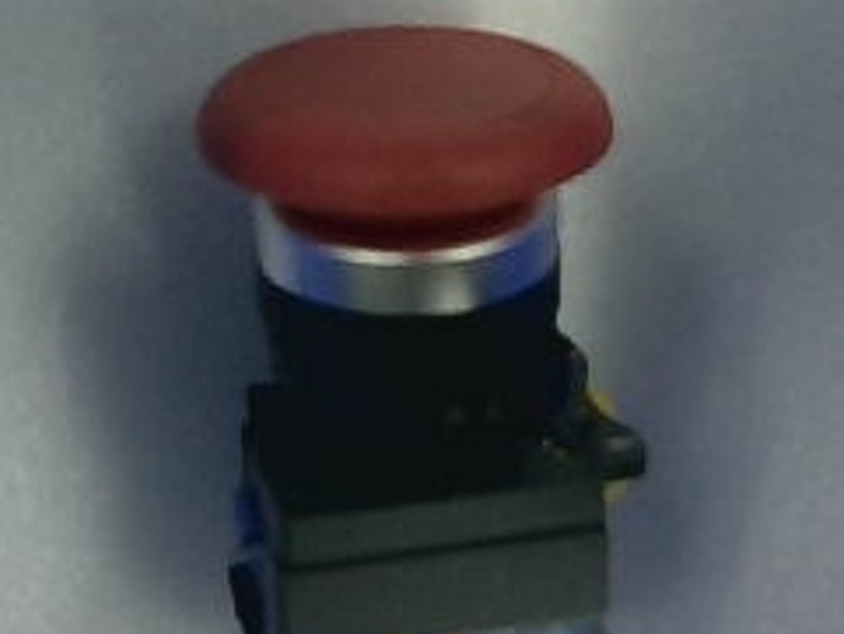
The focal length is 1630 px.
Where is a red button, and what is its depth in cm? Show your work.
Location: (383, 134)
Edge pixels: (201, 136), (611, 136)
Span in the image = 611 - 201 = 410 px
True span ≈ 3.8 cm
Depth = focal length × true span / span in the image = 1630 × 3.8 / 410 = 15.1 cm
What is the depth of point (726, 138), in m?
0.180
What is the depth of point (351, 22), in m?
0.172
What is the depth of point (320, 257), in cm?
14.7
